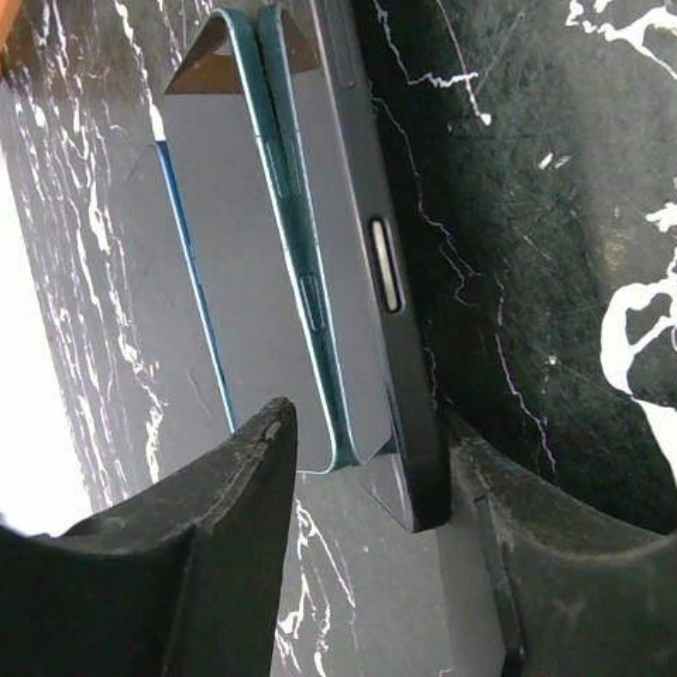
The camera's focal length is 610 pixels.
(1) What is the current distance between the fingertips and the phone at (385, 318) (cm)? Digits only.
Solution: 3.8
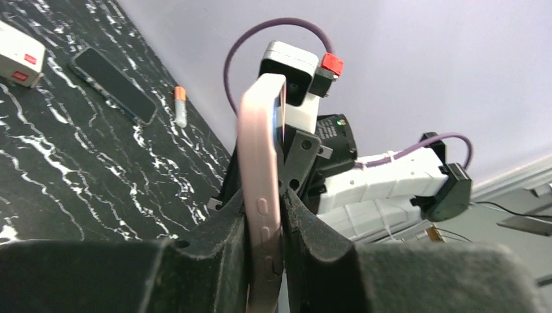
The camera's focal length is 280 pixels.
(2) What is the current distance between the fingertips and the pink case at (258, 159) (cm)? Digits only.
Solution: 6.1
